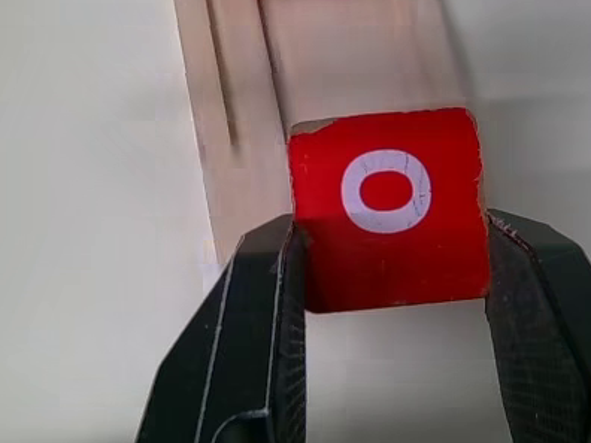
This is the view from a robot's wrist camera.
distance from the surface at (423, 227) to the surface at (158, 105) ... 7.6cm
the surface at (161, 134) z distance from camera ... 13.8cm
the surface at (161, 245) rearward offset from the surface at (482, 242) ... 4.2cm
